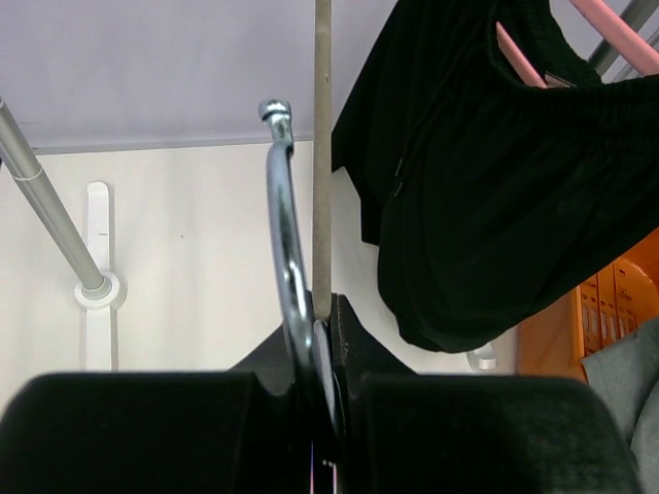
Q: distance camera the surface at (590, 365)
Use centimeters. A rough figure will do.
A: Somewhere near 43 cm.
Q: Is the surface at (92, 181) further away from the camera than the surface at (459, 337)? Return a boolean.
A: True
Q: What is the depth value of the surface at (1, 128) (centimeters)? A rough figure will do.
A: It's roughly 29 cm from the lens.
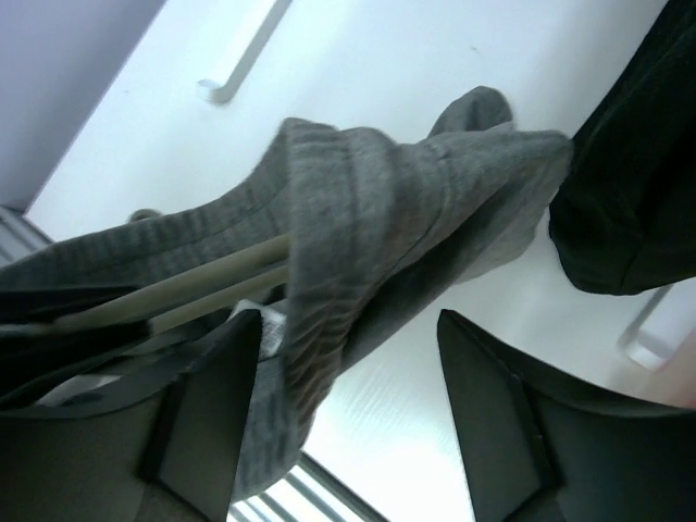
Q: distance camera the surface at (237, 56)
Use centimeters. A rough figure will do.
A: Somewhere near 48 cm.
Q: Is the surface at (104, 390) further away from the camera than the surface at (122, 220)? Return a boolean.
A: False
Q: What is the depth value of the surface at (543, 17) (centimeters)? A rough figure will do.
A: It's roughly 42 cm from the lens.
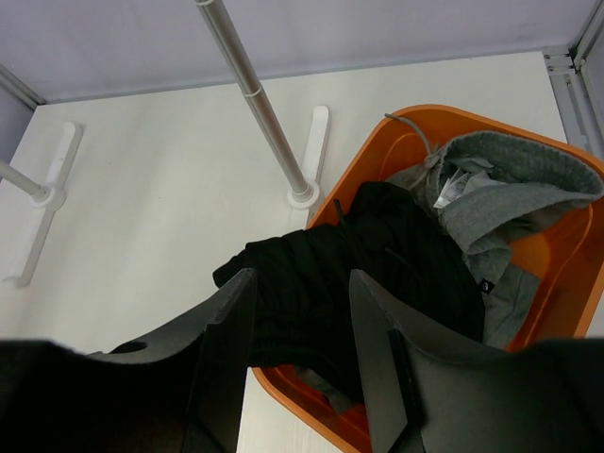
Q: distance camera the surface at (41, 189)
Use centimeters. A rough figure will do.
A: Somewhere near 70 cm.
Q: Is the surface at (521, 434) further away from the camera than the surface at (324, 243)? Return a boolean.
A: False
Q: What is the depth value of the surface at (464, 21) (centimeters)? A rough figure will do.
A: It's roughly 65 cm from the lens.
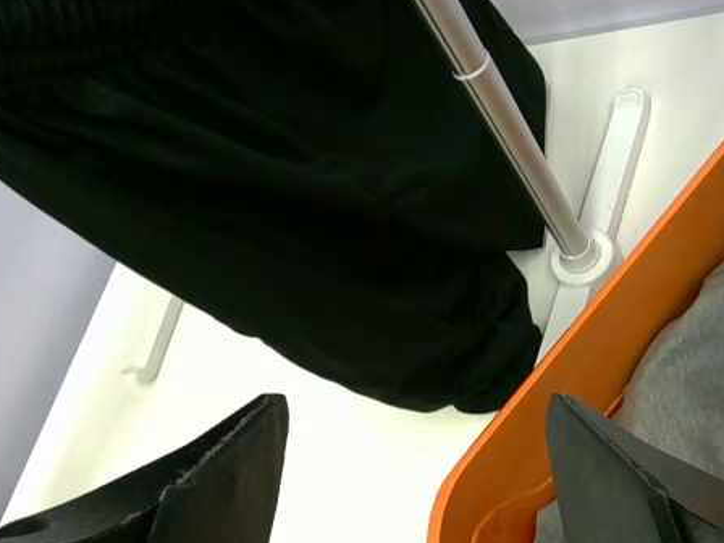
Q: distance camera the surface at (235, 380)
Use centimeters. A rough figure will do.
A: Somewhere near 71 cm.
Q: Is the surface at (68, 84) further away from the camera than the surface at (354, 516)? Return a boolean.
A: False
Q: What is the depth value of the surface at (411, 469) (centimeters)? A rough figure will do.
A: It's roughly 55 cm from the lens.
